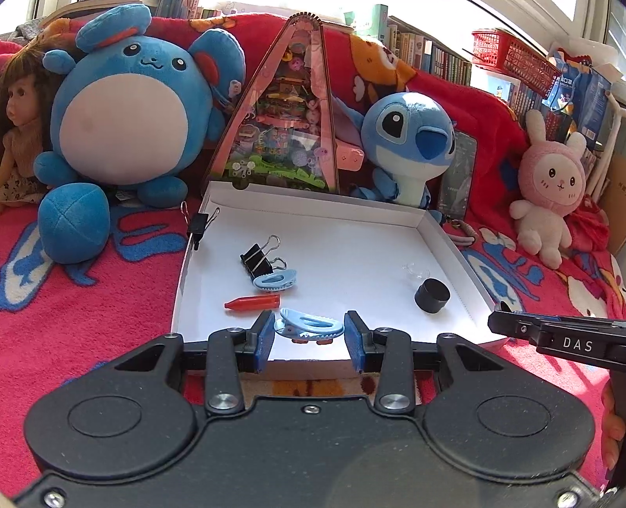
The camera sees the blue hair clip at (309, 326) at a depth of 0.146 m.
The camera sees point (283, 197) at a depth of 0.348 m.
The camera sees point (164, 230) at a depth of 0.281 m.
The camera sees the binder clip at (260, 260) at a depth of 0.258 m.
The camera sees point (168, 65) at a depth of 0.236 m.
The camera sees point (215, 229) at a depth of 0.299 m.
